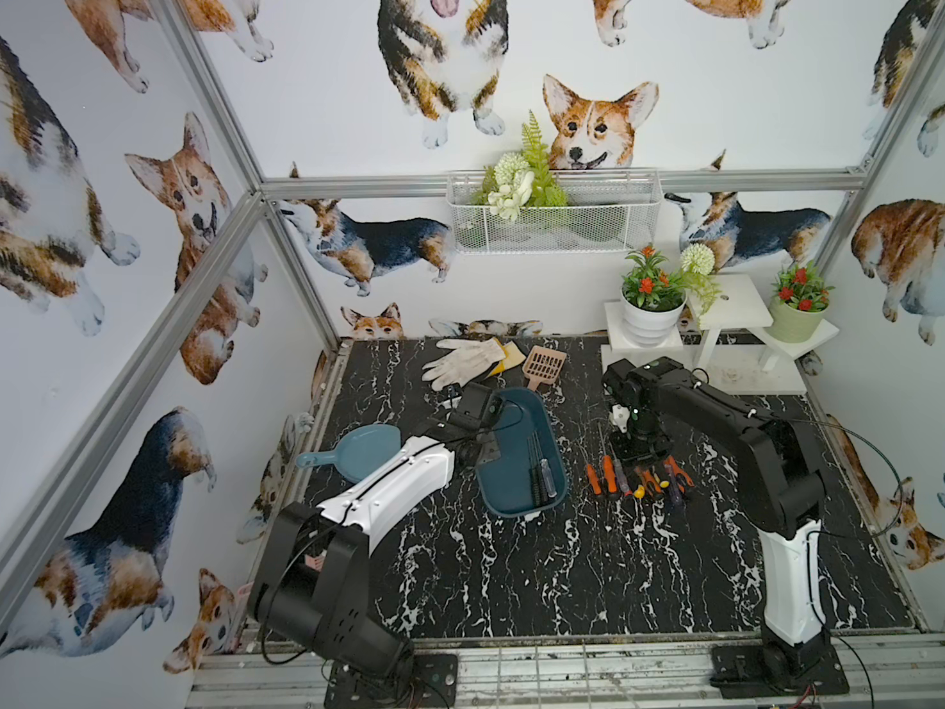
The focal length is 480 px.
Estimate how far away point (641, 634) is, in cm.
80.3
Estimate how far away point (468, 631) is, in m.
0.804
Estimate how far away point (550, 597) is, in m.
0.838
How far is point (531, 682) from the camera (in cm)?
76.5
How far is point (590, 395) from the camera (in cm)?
112.6
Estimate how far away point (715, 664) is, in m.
0.762
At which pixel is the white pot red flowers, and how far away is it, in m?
(653, 299), 0.889 m
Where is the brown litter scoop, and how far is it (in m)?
(546, 366), 1.182 m
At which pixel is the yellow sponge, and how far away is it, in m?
(512, 354), 1.192 m
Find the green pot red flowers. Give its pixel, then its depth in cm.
(799, 306), 93.9 cm
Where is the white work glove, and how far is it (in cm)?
(469, 356), 117.6 cm
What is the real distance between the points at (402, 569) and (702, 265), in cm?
78.9
